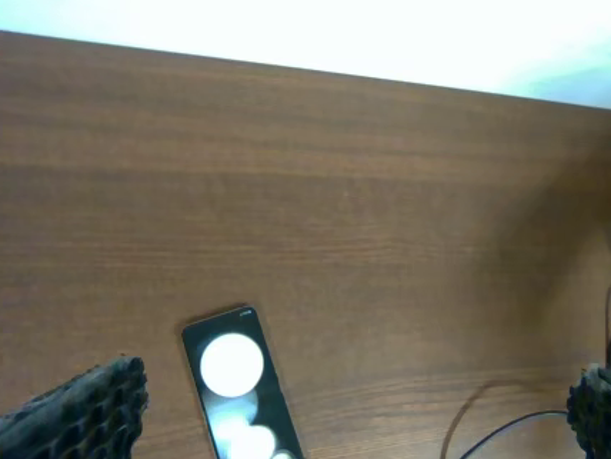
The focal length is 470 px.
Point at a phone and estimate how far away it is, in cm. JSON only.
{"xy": [236, 381], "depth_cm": 42.7}
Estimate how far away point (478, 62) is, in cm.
62.5
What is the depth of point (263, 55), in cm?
55.6
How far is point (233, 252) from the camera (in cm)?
47.4
